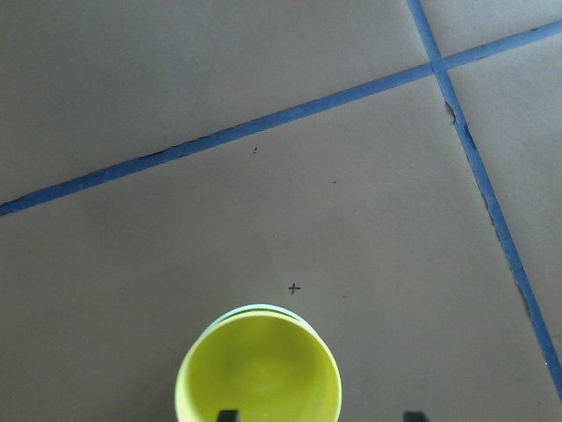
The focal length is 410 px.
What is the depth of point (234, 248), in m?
0.29
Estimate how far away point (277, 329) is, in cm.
27.5
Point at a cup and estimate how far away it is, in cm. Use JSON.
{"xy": [260, 364], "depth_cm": 27.7}
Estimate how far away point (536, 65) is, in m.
0.32
